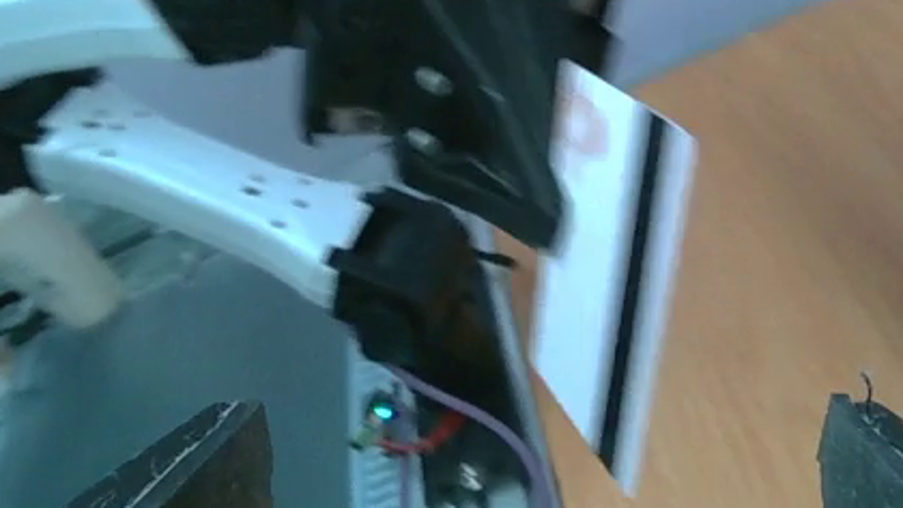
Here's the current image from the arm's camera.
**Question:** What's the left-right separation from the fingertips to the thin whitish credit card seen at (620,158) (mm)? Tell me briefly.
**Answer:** 15mm right, roughly.

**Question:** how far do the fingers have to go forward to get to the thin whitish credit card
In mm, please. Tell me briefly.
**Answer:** Around 86mm to go.

